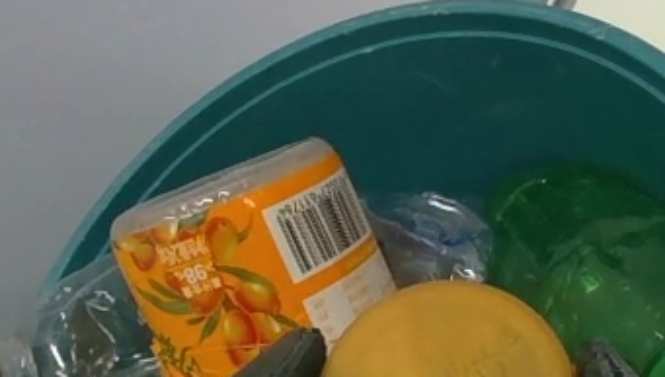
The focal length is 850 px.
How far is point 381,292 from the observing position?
0.728 feet

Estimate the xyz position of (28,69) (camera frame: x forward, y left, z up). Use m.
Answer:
(0.361, 0.117, 0.046)

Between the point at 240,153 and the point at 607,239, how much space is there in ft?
0.450

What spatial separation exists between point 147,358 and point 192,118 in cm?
8.6

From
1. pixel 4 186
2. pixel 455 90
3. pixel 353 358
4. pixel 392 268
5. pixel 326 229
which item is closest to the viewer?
pixel 353 358

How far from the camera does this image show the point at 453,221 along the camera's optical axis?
253 millimetres

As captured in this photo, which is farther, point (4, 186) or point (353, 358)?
point (4, 186)

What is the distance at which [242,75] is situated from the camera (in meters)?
0.306

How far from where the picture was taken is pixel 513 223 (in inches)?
10.53

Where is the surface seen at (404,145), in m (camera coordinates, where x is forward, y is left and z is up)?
(0.308, -0.027, 0.015)

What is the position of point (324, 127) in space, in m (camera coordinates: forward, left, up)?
(0.310, 0.001, 0.021)

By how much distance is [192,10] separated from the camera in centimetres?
41.2

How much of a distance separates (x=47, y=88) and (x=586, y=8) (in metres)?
0.388

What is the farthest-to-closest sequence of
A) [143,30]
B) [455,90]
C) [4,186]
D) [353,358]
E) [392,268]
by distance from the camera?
[143,30] > [4,186] > [455,90] > [392,268] > [353,358]

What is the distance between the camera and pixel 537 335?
0.117 m

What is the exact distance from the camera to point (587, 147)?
260 millimetres

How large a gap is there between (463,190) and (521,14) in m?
0.078

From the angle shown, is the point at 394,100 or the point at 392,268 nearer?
the point at 392,268

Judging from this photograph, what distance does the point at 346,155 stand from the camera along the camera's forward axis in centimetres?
31.5

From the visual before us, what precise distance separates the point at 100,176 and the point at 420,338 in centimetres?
29.4

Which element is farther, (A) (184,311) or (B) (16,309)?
(B) (16,309)

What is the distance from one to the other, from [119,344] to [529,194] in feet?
0.445

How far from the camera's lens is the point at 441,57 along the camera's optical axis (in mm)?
276
